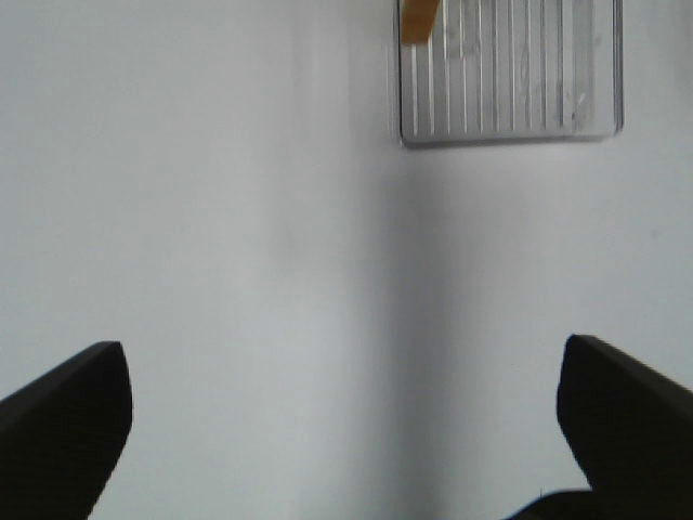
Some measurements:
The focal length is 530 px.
What's the distance from my viewpoint to pixel (x=275, y=442)? A rough figure will do. -> 37 centimetres
Let me check the distance from pixel (x=273, y=148) to pixel (x=208, y=29). A rough figure will do. -> 9 centimetres
Check whether the distance from the camera to pixel (x=64, y=244) exceeds 20 centimetres. (Y/N) -> Y
